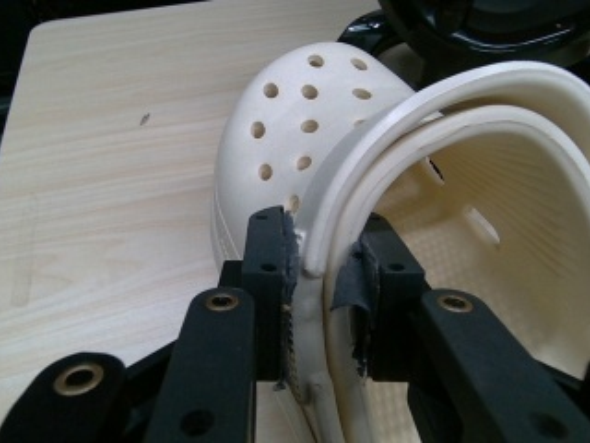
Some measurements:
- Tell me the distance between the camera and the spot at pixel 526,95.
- Its depth is about 98 millimeters.
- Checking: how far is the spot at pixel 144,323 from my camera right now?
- It's about 212 millimeters away.
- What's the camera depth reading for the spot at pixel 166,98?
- About 344 millimeters from the camera.
